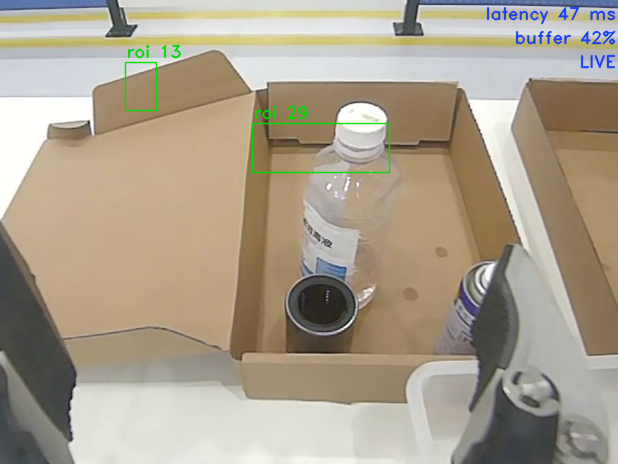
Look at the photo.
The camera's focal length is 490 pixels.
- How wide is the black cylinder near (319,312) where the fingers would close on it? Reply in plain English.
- The physical width of the black cylinder near (319,312) comes out to 2.0 in.
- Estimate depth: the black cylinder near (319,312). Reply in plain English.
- The black cylinder near (319,312) sits 13.8 in from the camera.
